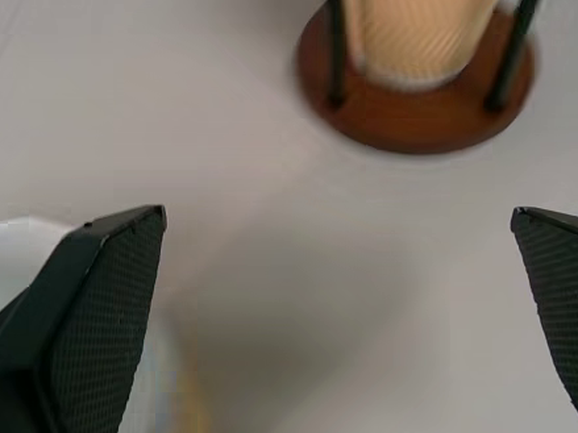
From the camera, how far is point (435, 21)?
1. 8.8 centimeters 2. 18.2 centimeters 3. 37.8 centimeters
2.
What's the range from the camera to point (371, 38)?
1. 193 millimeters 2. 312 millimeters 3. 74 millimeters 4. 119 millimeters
1.
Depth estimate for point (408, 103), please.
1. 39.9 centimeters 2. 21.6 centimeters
2.
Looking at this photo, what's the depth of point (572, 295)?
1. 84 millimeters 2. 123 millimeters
1.
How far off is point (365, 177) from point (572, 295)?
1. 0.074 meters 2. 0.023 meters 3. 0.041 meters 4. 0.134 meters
4.
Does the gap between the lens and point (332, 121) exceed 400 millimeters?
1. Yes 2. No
2.
